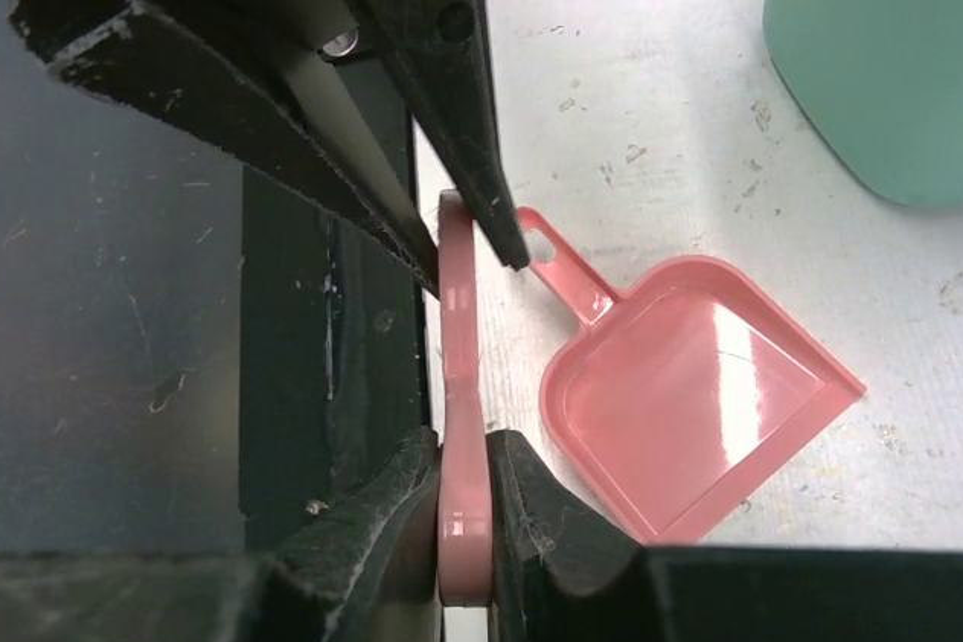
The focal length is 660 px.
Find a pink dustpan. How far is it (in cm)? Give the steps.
Pixel: (694, 388)
Opposite edges: (523, 209), (765, 480)
Span in pixels = √((765 - 523)² + (480 - 209)²) = 363 px
Actual span ≈ 20.2 cm
Depth = focal length × actual span / span in pixels = 660 × 20.2 / 363 = 36.7 cm
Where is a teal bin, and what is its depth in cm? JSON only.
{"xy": [959, 92], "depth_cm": 26.9}
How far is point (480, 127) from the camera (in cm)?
14.8
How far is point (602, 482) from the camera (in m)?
0.379
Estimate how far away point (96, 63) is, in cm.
10.7
